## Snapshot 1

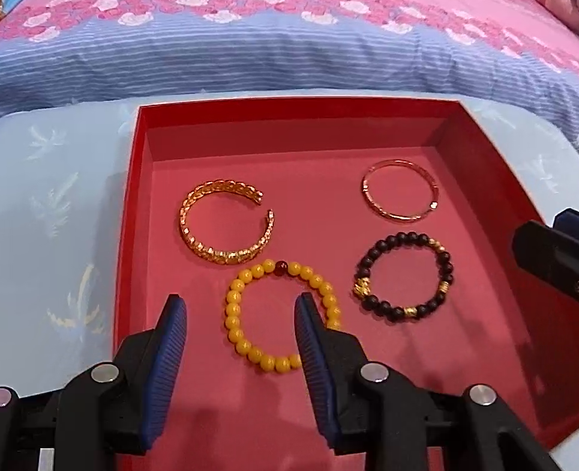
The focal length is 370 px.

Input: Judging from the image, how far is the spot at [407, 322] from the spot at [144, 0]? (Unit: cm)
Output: about 41.3 centimetres
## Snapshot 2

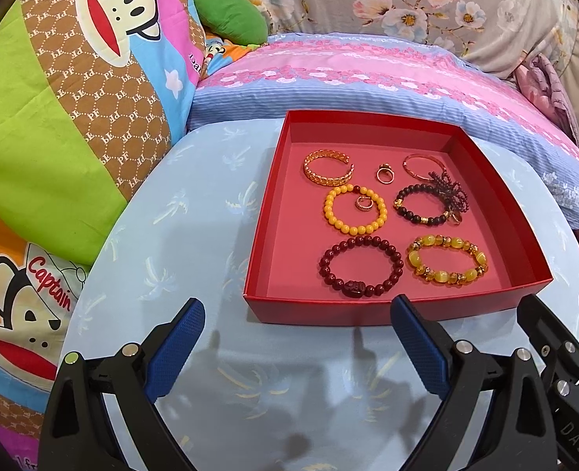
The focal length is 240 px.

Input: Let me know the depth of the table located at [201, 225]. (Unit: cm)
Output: about 23.1 centimetres
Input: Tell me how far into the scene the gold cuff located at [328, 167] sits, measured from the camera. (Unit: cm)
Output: about 26.8 centimetres
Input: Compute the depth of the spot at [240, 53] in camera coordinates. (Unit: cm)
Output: about 58.2 centimetres
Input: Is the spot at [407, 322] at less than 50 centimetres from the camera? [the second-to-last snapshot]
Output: yep
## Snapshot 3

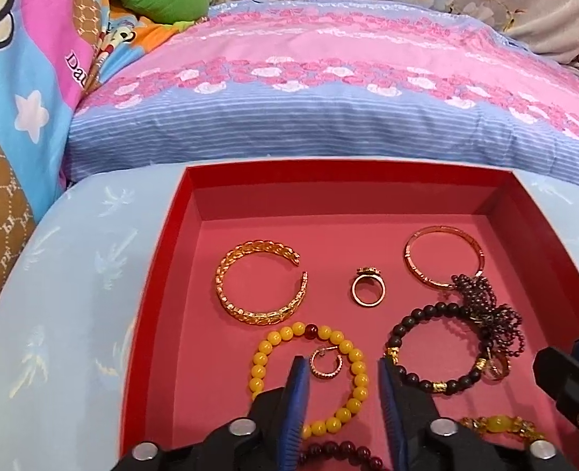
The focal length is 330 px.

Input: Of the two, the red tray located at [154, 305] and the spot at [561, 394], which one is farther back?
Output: the red tray located at [154, 305]
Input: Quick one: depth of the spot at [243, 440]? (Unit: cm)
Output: about 6.8 centimetres
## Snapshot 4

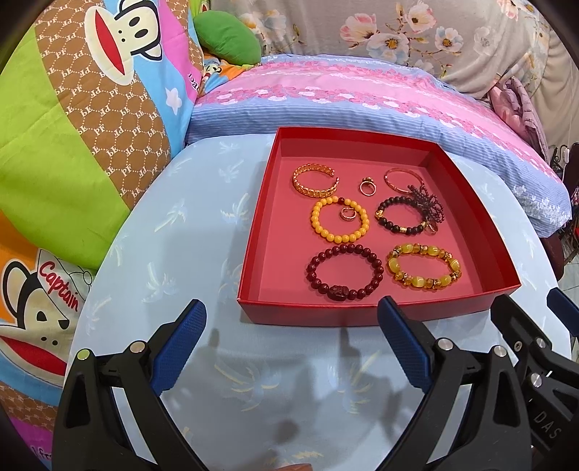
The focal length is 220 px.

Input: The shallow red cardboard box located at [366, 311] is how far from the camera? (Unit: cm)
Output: about 13.0 centimetres
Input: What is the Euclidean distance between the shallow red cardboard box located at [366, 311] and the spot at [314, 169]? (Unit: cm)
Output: about 20.7 centimetres
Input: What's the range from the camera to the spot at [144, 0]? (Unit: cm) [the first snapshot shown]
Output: about 33.6 centimetres
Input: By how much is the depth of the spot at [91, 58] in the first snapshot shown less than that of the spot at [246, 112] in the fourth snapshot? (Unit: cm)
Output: 9.7 centimetres
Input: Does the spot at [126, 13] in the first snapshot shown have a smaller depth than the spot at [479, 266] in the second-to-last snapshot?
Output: nope
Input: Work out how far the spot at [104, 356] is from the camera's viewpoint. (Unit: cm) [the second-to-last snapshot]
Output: about 17.3 centimetres
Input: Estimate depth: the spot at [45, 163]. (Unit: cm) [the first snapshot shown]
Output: about 23.6 centimetres
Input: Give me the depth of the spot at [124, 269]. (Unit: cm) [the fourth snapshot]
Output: about 19.8 centimetres
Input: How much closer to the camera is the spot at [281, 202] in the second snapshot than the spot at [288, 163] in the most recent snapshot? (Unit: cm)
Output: 6.2 centimetres
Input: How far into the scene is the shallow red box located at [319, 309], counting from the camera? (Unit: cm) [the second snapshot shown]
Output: about 13.3 centimetres
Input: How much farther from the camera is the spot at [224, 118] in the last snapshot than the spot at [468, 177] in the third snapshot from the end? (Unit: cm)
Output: 15.9 centimetres
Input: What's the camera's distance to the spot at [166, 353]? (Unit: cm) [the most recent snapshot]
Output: about 6.7 centimetres
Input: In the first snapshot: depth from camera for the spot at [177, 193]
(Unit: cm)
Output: about 23.1 centimetres
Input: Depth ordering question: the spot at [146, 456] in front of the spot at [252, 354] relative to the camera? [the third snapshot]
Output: yep
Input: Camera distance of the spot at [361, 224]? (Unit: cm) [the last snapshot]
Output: about 22.6 centimetres
